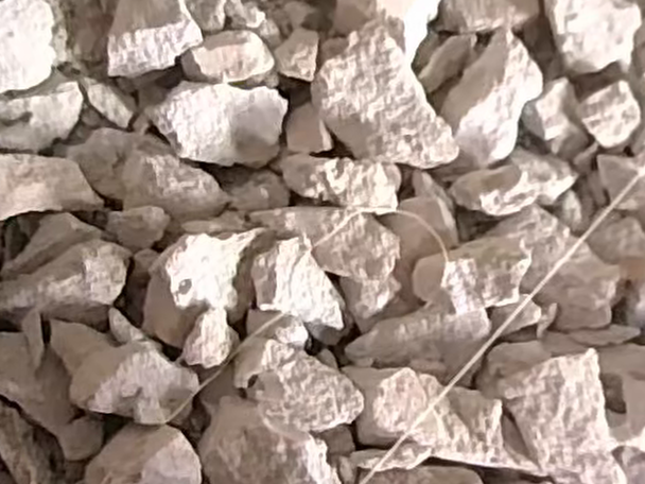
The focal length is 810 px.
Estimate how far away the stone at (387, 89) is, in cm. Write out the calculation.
Opposite edges: (348, 34), (431, 169)
Physical size ≈ 9.8 cm
Size in the image = √((431 − 348)² + (169 − 34)²) = 158 px
Distance from the camera = focal length × physical size ÷ size in the image = 810 × 9.8 ÷ 158 = 50.2 cm
